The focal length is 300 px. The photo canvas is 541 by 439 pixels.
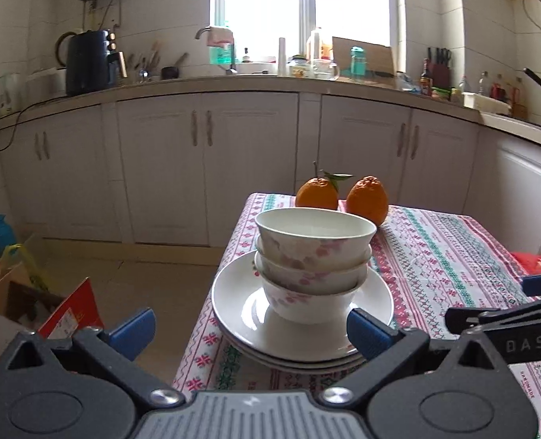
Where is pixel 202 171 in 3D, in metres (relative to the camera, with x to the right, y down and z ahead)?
(-0.279, -0.201, 1.180)

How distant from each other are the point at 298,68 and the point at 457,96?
2.742ft

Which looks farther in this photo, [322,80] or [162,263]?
[162,263]

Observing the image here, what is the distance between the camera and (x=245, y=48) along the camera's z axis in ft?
4.781

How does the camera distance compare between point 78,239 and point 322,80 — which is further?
point 78,239

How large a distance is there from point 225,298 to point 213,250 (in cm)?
108.0

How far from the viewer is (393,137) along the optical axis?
3.620ft

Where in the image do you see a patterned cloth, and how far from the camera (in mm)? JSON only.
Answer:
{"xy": [452, 259], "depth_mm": 439}

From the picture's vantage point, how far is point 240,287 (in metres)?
0.308

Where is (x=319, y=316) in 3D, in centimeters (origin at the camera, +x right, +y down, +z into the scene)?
(4.4, 8.5, 24.8)

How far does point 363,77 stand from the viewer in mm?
1268

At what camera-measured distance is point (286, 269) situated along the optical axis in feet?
0.752

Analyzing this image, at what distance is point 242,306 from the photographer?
28.7cm

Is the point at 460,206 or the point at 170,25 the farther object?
the point at 170,25

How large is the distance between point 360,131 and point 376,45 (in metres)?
0.710

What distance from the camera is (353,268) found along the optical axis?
23.1cm

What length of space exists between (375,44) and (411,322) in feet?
5.176

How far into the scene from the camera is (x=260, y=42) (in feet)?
4.788
